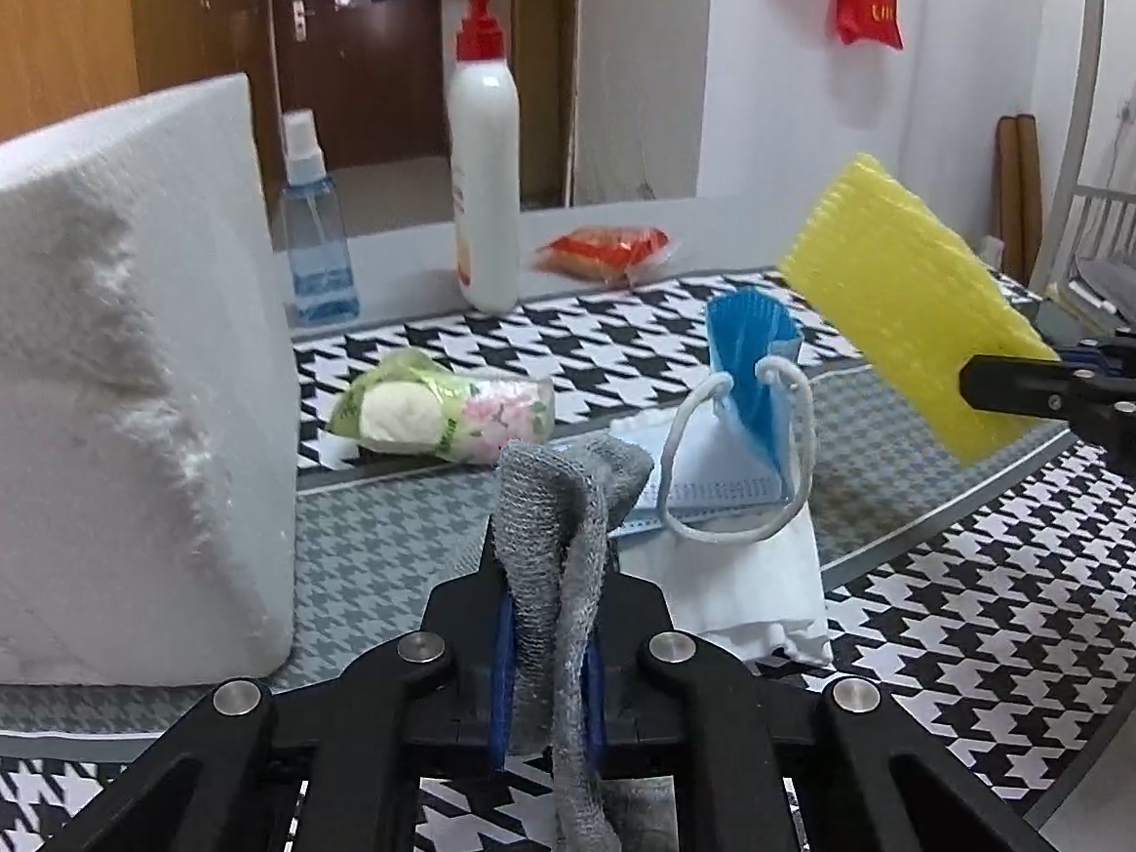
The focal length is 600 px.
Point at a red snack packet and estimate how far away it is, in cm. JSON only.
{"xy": [611, 257], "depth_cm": 38.8}
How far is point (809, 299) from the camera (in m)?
0.202
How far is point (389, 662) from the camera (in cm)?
7.5
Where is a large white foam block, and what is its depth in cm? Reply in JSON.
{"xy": [31, 393], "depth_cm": 9.0}
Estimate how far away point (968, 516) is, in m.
0.215
